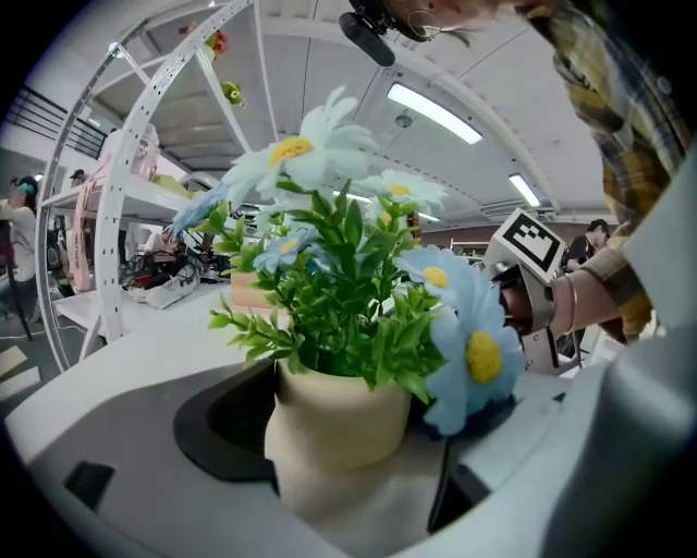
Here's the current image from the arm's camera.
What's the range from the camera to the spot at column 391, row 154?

Approx. 2.55 meters.

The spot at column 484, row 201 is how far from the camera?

Approx. 3.33 meters.

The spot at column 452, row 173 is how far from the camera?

Approx. 2.69 meters.

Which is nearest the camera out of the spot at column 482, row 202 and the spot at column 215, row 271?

The spot at column 215, row 271.

